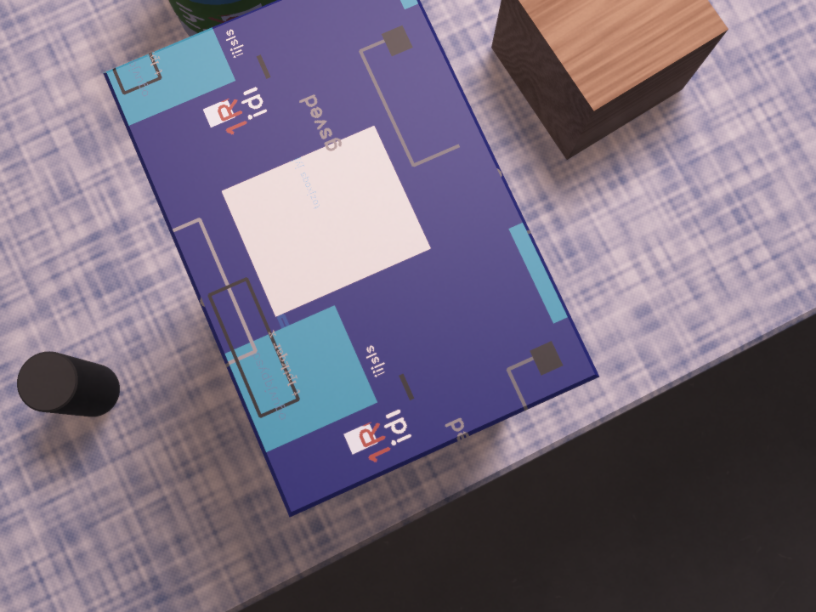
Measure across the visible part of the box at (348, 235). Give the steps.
Physical span ≈ 9.3 cm
Edge pixels: (248, 12), (444, 446)
Apparent span = sqrt((444 - 248)^2 + (446 - 12)^2) = 476 px
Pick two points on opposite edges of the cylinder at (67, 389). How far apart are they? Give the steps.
Physical span ≈ 1.9 cm
Edge pixels: (65, 414), (71, 356)
Apparent span = sqrt((71 - 65)^2 + (414 - 356)^2) = 58 px
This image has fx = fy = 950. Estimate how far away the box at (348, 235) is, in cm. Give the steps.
Distance from the camera = focal length * physical span / apparent span = 950 * 9.3 / 476 = 18.6 cm
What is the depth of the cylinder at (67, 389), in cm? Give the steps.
Distance from the camera = focal length * physical span / apparent span = 950 * 1.9 / 58 = 31.1 cm
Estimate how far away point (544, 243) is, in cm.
34.1
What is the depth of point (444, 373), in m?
0.176
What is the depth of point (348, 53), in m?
0.186
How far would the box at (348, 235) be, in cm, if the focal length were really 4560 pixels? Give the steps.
Distance from the camera = focal length * physical span / apparent span = 4560 * 9.3 / 476 = 89.1 cm
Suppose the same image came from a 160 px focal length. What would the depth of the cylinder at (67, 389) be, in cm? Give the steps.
Distance from the camera = focal length * physical span / apparent span = 160 * 1.9 / 58 = 5.2 cm
